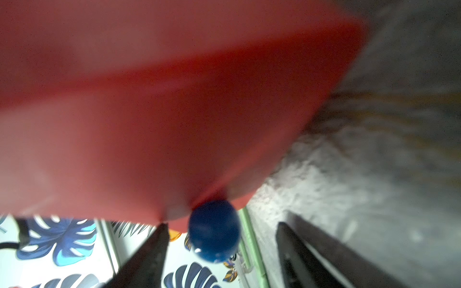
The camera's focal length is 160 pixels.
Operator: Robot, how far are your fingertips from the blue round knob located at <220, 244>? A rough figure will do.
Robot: 2 centimeters.
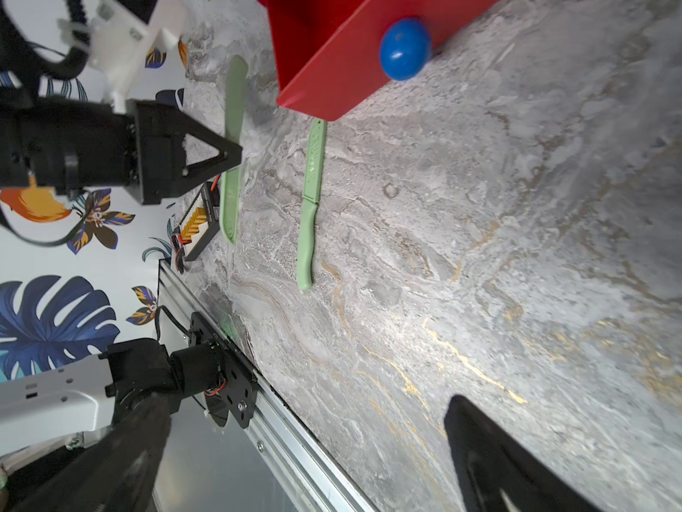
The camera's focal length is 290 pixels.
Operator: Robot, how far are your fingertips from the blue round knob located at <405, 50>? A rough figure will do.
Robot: 18 centimeters.
